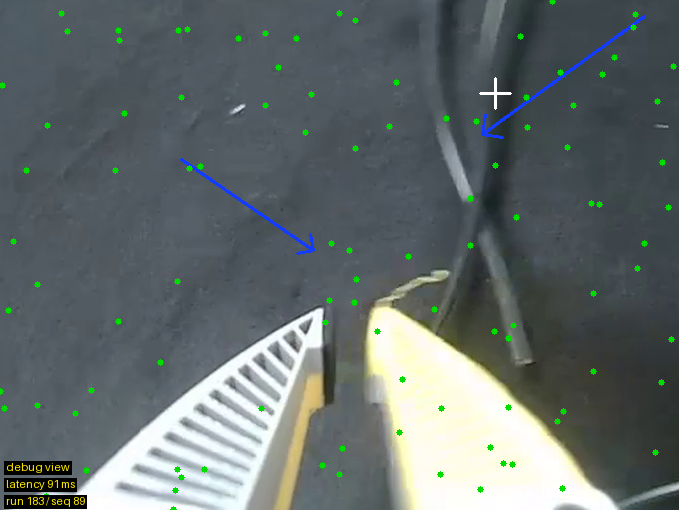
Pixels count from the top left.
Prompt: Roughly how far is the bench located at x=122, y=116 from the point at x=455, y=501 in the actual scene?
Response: I get 15.9 centimetres.

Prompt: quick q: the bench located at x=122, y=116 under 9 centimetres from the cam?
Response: no

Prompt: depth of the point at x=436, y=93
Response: I'd say 16.4 centimetres.

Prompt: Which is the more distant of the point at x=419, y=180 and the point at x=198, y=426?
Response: The more distant is the point at x=419, y=180.

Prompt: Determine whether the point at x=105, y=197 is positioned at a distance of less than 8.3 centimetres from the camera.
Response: no

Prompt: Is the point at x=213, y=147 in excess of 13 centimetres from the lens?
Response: yes

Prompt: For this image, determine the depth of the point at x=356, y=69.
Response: 17.2 centimetres.

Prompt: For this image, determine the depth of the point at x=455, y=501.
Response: Approximately 7.9 centimetres.

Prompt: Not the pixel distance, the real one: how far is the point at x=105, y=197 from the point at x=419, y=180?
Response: Close to 9.9 centimetres.

